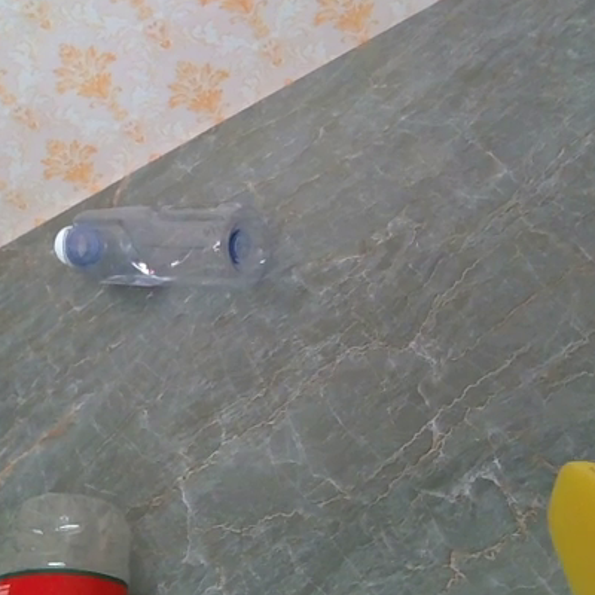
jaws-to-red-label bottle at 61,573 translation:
8.9 centimetres left, 16.1 centimetres down, 10.3 centimetres forward
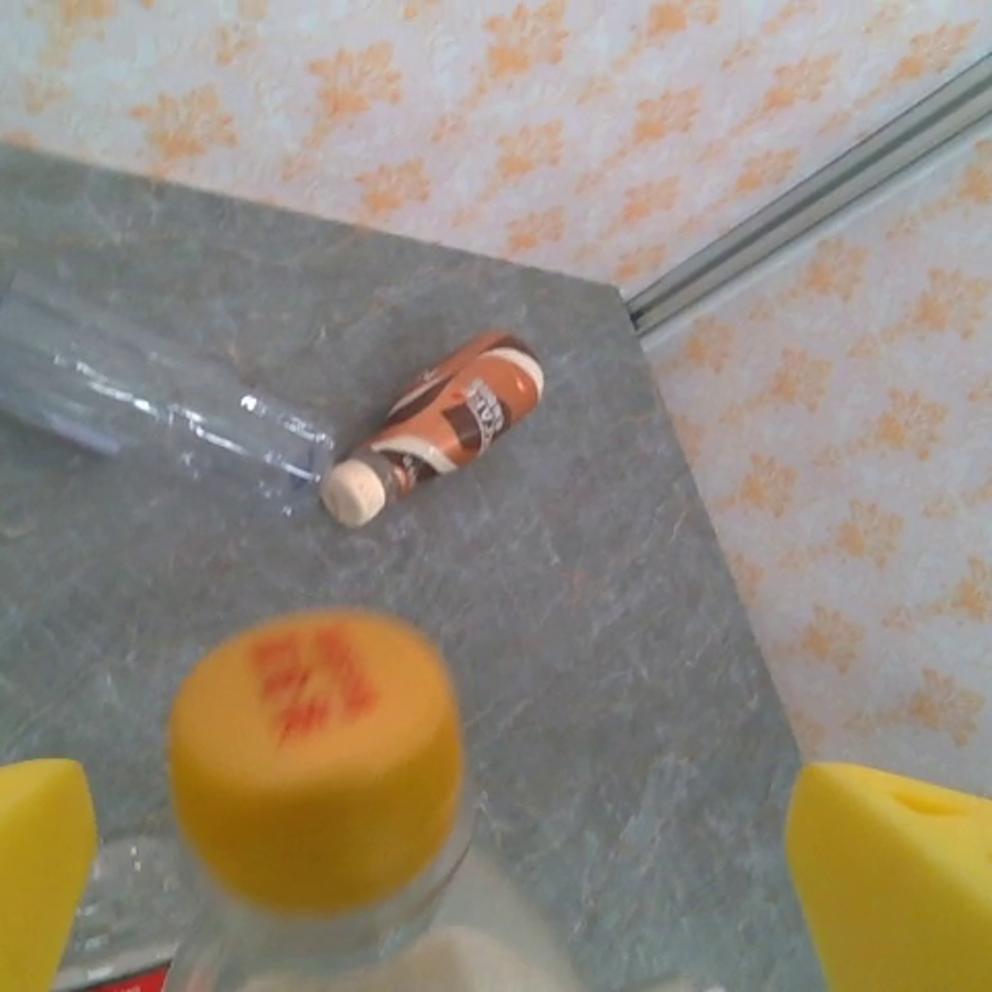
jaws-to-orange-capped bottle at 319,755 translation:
1.1 centimetres left, 1.9 centimetres up, 1.3 centimetres back
